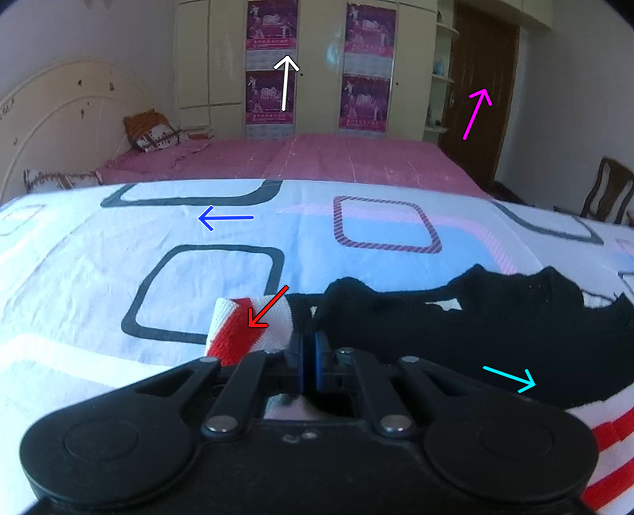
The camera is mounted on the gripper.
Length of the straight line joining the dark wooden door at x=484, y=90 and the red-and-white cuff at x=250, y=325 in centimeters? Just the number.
333.0
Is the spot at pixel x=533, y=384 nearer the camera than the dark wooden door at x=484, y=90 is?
yep
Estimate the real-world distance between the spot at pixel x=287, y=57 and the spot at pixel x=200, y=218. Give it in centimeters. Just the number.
214.7
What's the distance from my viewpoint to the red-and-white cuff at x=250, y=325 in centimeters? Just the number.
15.1
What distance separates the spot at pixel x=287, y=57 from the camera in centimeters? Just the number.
179.5
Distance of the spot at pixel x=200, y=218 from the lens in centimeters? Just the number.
28.7
